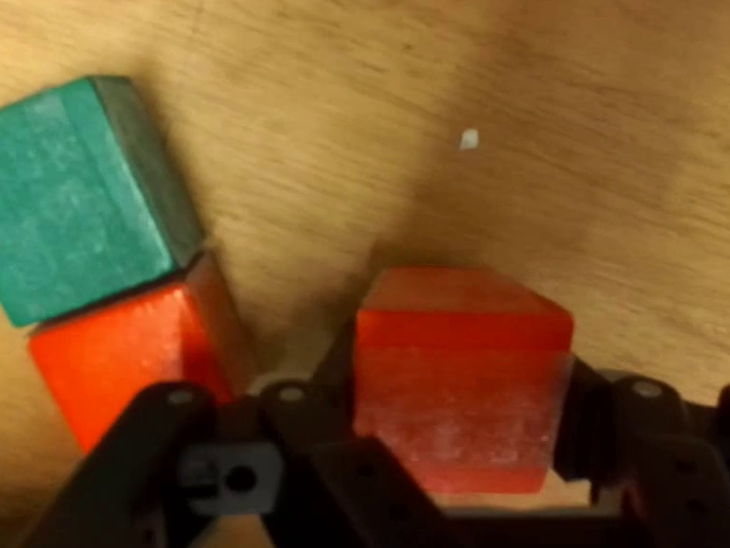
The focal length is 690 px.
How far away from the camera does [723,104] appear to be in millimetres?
159

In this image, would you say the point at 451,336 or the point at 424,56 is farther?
the point at 424,56

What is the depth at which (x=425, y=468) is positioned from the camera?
0.136m

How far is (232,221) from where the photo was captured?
160mm

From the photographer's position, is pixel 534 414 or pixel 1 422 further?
pixel 1 422

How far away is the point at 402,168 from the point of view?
6.25 inches

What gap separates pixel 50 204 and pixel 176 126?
1.43 inches

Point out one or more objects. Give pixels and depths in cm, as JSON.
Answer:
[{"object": "red block", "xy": [461, 404], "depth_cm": 13.2}]

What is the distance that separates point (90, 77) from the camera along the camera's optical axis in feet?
0.410

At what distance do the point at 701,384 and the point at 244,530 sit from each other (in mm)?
122

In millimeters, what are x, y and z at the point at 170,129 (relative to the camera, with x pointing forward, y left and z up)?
(154, 44, 32)

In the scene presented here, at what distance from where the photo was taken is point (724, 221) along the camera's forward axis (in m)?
0.166

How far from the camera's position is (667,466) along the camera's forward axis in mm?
99

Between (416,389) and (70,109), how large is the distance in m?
0.082

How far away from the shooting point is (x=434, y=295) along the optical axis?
0.142 metres

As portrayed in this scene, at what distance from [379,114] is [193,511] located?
9.2cm

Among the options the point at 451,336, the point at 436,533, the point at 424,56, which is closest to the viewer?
the point at 436,533

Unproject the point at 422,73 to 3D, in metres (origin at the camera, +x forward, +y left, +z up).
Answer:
(0.154, -0.012, 0.044)
